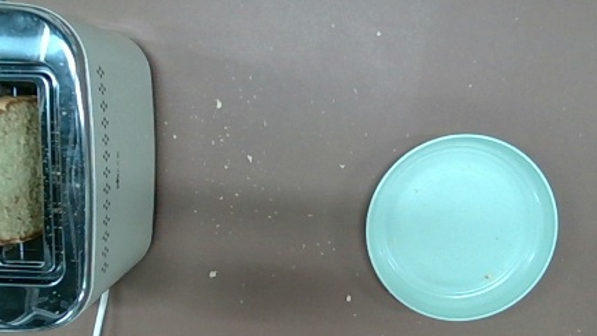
range to the blue plate = 56.9 cm
estimated width of the blue plate = 20.0 cm
